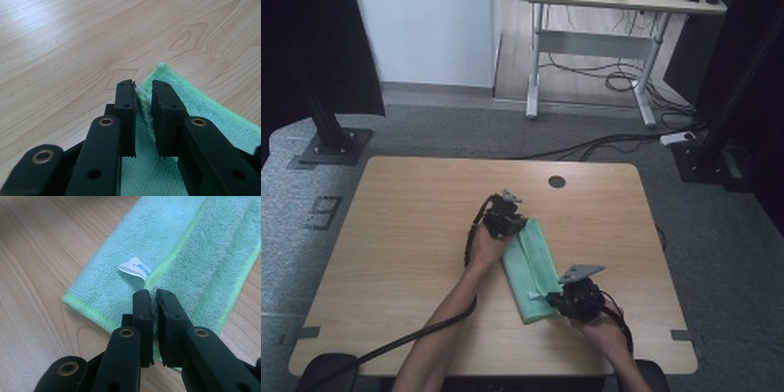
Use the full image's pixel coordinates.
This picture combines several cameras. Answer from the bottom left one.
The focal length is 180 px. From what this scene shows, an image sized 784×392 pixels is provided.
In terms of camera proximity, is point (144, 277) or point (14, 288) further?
point (14, 288)

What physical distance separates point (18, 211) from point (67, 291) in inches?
5.25

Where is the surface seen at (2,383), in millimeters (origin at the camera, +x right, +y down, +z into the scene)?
(-91, 63, 128)

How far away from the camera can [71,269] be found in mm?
160

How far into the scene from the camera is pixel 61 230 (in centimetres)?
18.0

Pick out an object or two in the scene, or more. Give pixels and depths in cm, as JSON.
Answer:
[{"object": "small white label", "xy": [135, 269], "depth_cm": 13.7}]

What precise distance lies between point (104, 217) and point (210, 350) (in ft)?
0.538

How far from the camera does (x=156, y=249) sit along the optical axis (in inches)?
5.88

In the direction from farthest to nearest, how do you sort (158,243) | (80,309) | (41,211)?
(41,211) > (158,243) > (80,309)

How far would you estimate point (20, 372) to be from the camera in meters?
0.129

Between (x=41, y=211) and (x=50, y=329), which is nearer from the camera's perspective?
(x=50, y=329)

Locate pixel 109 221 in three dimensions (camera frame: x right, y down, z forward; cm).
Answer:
(-2.1, -7.3, 17.8)

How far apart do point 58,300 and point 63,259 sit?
0.040m

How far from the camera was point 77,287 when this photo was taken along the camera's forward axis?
0.443 feet

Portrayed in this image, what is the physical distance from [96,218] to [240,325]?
0.162 m

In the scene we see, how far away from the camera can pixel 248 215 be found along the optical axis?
0.157 meters

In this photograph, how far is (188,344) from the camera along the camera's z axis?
2.59 inches

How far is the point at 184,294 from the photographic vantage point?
11.8cm
